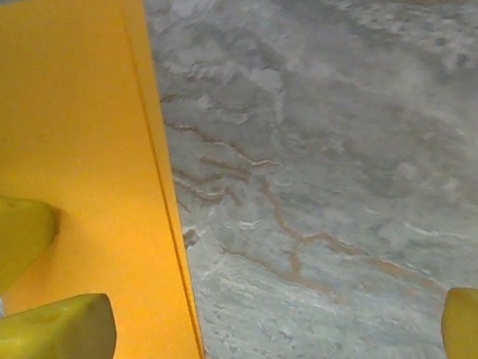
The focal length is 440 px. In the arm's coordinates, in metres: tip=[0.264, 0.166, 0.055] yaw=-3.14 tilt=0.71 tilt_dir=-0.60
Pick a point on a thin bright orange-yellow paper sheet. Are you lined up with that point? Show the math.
Thin bright orange-yellow paper sheet: pixel (68, 131)
Going straight down, the gripper lands at: (360, 260)
Gap right in the picture ~ -0.126 m
Gap up in the picture ~ 0.037 m
Picture right, in the arm's axes = (cos(yaw), sin(yaw)) = (cos(-3.14), sin(-3.14)) = (-1.000, -0.002)
Picture up, in the arm's axes = (-sin(yaw), cos(yaw)) = (0.002, -1.000)
Move = gap right * picture right + gap up * picture up = -0.126 * (-1.000, -0.002) + 0.037 * (0.002, -1.000) = (0.126, -0.037) m
Goal = tip + move = (0.264, 0.166) + (0.126, -0.037) = (0.390, 0.129) m
Length of the move = sqrt(0.126**2 + (-0.037)**2) = 0.131 m
Lined up (within 0.02 m)? 0.131 >= 0.02, so no
